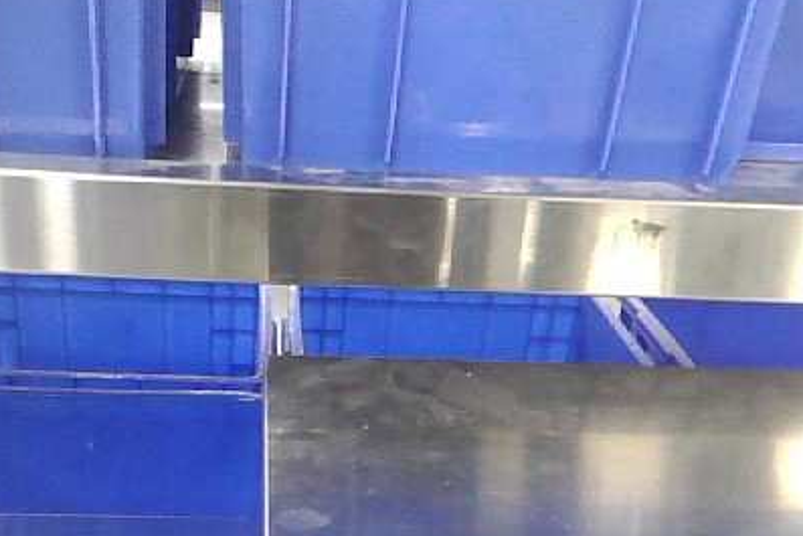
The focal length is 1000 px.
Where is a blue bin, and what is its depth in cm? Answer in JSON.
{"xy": [623, 75], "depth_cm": 60.2}
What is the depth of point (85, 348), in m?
1.396
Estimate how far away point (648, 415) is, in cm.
56.0
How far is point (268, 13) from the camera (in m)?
0.589
